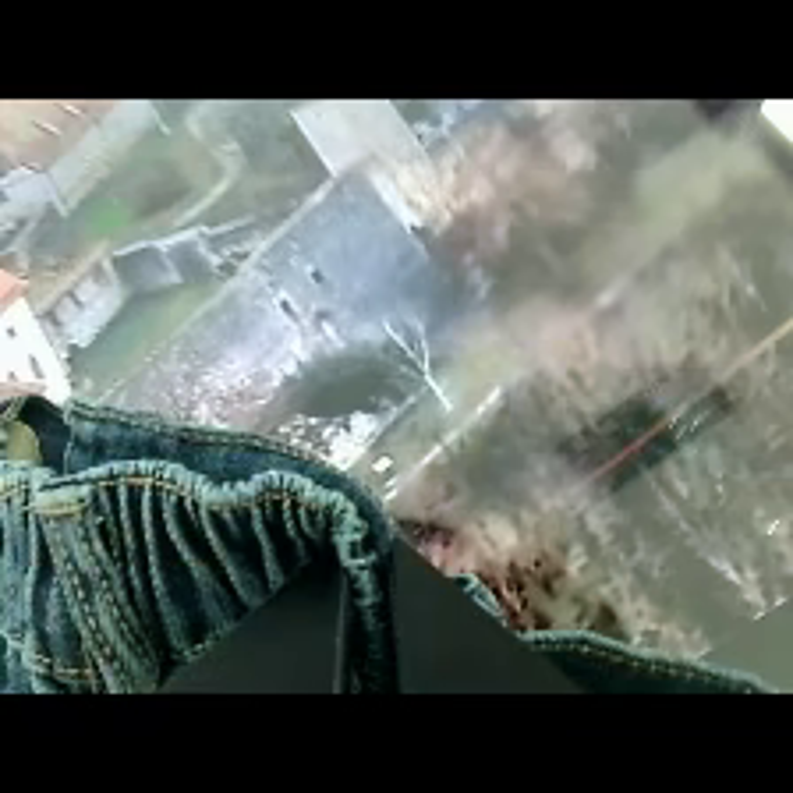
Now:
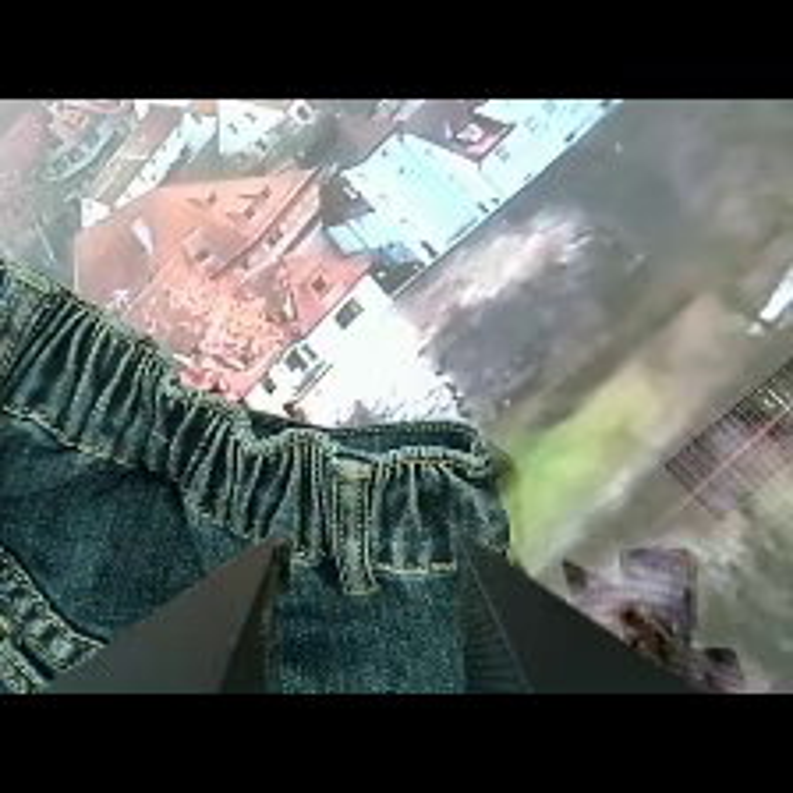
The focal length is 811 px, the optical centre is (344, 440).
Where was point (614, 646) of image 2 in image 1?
on the gripper
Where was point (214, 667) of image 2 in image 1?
on the gripper
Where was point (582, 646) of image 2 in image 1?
on the gripper
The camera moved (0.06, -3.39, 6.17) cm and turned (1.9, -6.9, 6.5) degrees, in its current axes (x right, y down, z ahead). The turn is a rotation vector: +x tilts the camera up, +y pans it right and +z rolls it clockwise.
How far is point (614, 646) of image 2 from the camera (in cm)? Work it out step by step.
In image 1: it moves with the camera, so can't triangulate
Depth ~ 11.2 cm
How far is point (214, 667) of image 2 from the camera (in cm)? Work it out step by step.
In image 1: it moves with the camera, so can't triangulate
Depth ~ 11.1 cm
